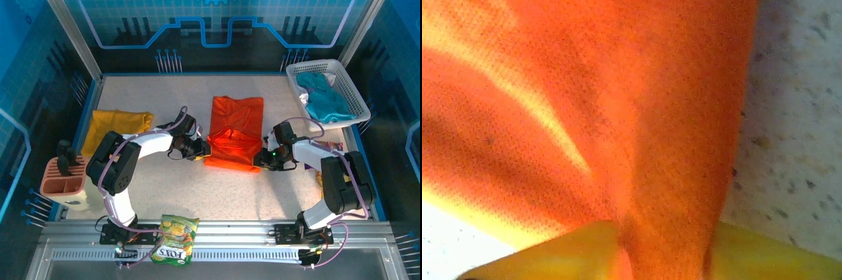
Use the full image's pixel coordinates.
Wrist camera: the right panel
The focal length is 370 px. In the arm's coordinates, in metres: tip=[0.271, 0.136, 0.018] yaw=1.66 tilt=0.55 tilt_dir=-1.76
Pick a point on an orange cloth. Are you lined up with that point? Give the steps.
Orange cloth: pixel (585, 59)
Spot straight below the gripper: (658, 239)
Gap right in the picture ≈ -0.020 m
Gap up in the picture ≈ 0.044 m
Picture right, in the arm's axes = (cos(yaw), sin(yaw)) = (cos(1.66), sin(1.66)) = (-0.089, 0.996)
Picture up, in the arm's axes = (-sin(yaw), cos(yaw)) = (-0.996, -0.089)
Move = gap right × picture right + gap up × picture up = -0.020 × (-0.089, 0.996) + 0.044 × (-0.996, -0.089) = (-0.042, -0.024) m
Target = tip + move = (0.271, 0.136) + (-0.042, -0.024) = (0.229, 0.112) m
Length of the move = √((-0.042)² + (-0.024)²) = 0.048 m
Lined up (within 0.02 m)? 0.048 ≥ 0.02, so no
